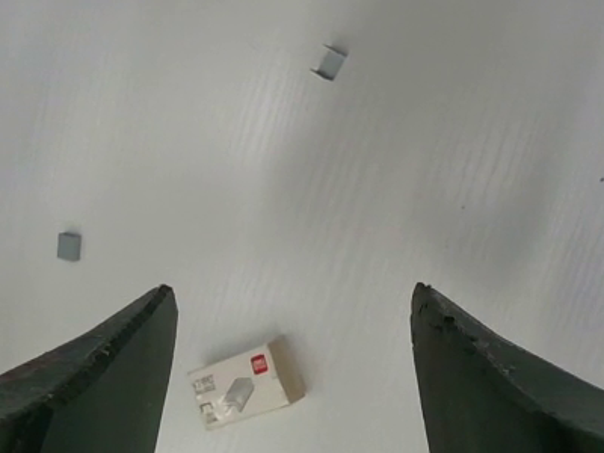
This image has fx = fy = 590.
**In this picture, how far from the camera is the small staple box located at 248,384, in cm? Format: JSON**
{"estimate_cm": 28.1}

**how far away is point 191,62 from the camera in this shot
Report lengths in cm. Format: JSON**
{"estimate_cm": 30.0}

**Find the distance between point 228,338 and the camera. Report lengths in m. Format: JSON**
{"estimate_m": 0.304}

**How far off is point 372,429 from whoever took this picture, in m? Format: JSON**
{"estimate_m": 0.271}

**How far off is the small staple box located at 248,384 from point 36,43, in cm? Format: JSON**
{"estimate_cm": 23.7}

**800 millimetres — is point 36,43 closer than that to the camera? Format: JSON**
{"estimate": true}

